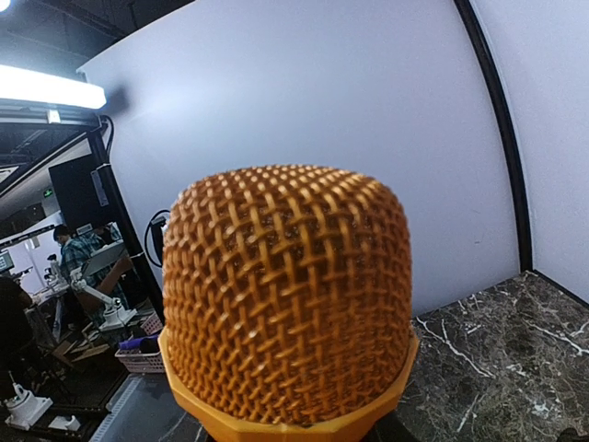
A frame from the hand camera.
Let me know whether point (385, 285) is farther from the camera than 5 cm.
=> yes
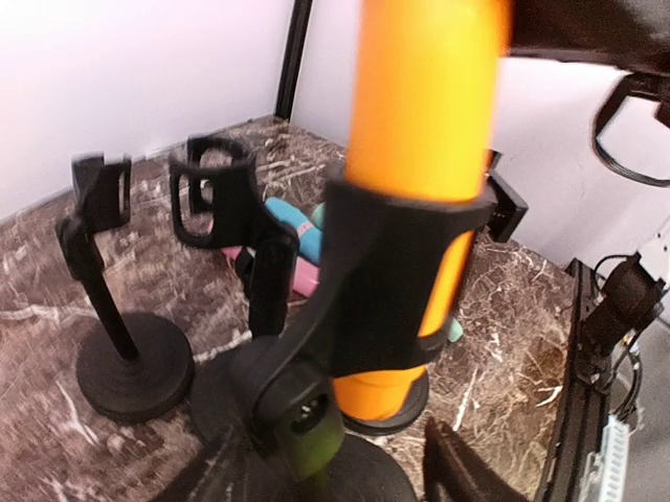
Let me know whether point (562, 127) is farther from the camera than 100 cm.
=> no
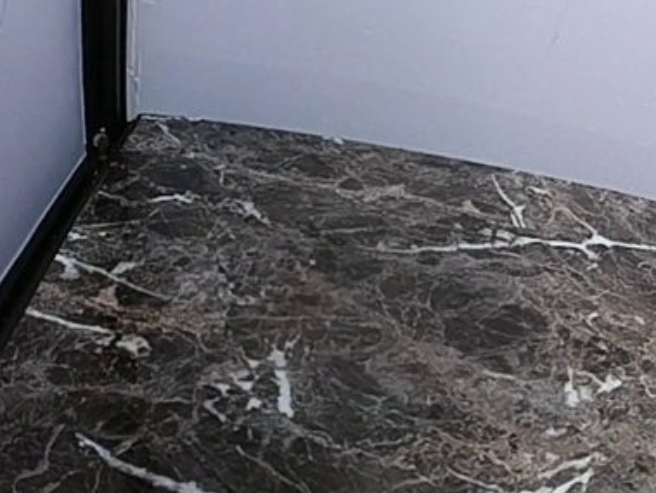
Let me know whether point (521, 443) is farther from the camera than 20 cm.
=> yes
